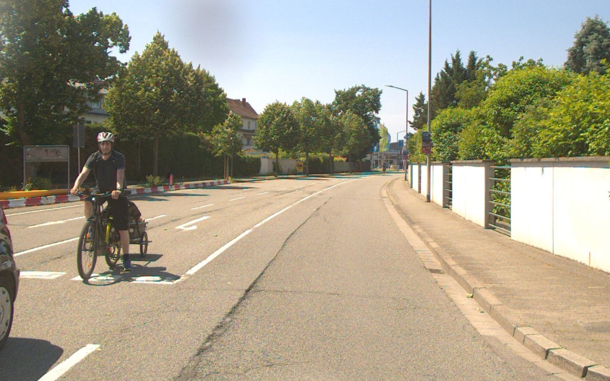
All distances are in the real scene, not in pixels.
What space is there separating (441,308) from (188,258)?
4.87 meters

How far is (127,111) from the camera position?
1679 inches

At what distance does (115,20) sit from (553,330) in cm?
3085

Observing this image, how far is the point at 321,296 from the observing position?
8.31 metres

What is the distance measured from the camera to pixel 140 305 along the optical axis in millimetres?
7550

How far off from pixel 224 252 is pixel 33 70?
72.2ft

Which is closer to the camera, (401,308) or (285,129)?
(401,308)

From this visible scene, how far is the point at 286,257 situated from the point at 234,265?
1.28 meters

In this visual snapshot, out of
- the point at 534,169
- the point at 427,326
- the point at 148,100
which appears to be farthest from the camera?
the point at 148,100

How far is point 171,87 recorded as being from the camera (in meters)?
46.3

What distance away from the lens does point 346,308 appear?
769 centimetres

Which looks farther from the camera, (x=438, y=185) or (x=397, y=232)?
(x=438, y=185)

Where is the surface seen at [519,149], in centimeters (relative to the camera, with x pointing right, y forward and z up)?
(420, 1325, 76)

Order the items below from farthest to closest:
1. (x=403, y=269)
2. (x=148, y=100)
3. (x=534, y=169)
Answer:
(x=148, y=100) > (x=534, y=169) > (x=403, y=269)

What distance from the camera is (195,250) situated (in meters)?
12.1

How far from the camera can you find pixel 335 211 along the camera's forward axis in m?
22.4

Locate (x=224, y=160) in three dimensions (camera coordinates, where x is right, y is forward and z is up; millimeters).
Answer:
(-6585, 56255, 2342)

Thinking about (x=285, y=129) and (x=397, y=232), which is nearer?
(x=397, y=232)

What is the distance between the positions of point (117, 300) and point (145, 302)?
30 centimetres

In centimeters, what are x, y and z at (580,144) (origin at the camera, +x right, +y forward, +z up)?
(439, 1071, 70)

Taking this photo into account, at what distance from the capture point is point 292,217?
1995 cm

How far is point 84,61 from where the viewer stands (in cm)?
3229

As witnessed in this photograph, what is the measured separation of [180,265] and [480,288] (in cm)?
447
